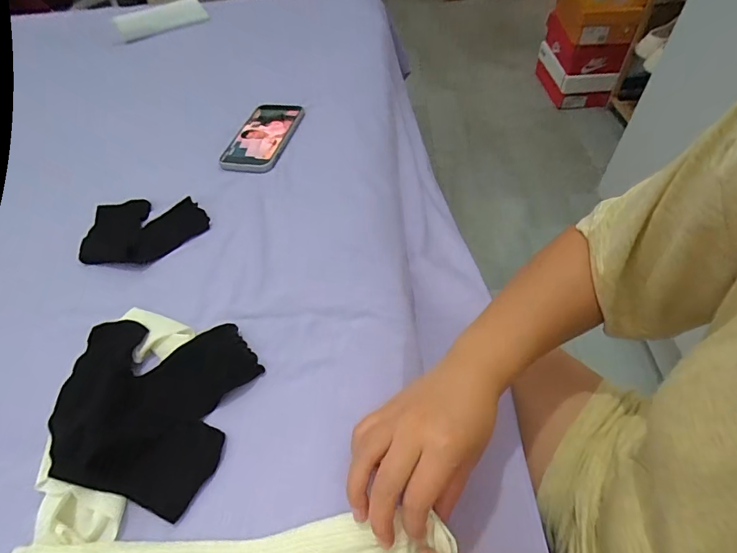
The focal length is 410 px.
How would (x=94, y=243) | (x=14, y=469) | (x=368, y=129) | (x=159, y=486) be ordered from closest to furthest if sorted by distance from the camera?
(x=159, y=486), (x=14, y=469), (x=94, y=243), (x=368, y=129)

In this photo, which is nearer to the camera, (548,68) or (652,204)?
(652,204)

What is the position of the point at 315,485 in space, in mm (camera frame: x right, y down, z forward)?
(-40, 159, 314)

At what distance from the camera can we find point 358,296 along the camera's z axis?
41.2 centimetres

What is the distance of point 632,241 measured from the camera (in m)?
0.313

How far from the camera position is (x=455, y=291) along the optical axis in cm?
50.5

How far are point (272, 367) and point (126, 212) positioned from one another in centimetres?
29.9

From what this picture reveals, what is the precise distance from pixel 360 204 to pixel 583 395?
0.334 meters

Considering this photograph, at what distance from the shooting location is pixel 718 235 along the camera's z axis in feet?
0.838

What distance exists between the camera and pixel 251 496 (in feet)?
1.011

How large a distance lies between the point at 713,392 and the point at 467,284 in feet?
0.960

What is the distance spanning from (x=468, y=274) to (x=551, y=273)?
16.8 cm

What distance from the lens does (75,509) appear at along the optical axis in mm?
305

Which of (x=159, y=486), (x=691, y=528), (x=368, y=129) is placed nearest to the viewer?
(x=691, y=528)

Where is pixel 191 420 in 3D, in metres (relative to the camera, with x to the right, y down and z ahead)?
(-0.147, 0.120, 0.341)

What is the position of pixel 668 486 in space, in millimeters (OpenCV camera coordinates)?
(198, 138, 271)

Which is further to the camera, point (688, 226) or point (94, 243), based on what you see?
point (94, 243)

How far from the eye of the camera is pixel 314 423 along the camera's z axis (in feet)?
1.141

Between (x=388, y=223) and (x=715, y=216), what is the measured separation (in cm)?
33.6

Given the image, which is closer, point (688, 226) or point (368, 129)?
point (688, 226)

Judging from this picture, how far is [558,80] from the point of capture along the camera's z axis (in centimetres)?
150.3

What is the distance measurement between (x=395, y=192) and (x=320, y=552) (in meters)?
0.418

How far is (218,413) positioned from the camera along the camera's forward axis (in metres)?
0.347
